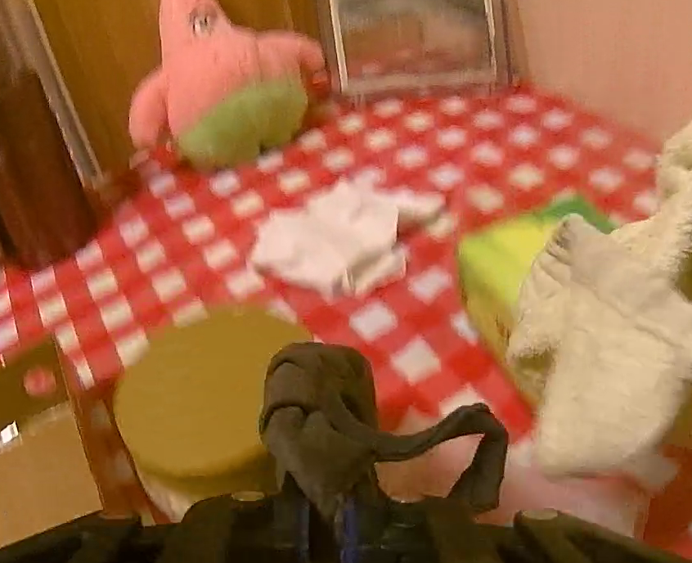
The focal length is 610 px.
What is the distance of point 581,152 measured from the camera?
21.87 inches

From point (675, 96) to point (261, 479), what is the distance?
0.525m

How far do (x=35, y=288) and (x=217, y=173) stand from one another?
0.742ft

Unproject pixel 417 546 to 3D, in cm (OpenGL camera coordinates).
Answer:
(1.2, -4.4, -9.4)

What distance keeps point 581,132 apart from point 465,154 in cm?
12.9

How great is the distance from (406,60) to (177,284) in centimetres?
37.8

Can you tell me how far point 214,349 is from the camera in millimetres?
257

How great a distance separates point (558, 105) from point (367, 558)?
633mm

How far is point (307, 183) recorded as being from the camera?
1.934 ft

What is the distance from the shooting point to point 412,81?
691 millimetres

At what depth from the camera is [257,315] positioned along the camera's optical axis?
10.65 inches

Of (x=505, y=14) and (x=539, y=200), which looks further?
(x=505, y=14)

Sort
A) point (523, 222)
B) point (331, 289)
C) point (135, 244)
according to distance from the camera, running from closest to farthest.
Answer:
point (523, 222), point (331, 289), point (135, 244)

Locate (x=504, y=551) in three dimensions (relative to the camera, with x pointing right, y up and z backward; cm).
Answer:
(2.4, -4.1, -8.5)

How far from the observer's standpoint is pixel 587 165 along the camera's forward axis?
1.768ft

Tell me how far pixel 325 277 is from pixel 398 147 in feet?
0.695

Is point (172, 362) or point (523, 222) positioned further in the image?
point (523, 222)

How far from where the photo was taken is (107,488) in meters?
0.314

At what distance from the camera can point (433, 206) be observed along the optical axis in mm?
513

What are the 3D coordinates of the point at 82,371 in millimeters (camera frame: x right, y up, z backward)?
(-209, -70, -450)

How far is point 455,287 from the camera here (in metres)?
0.446

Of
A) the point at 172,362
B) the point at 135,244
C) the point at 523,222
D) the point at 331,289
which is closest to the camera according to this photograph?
the point at 172,362
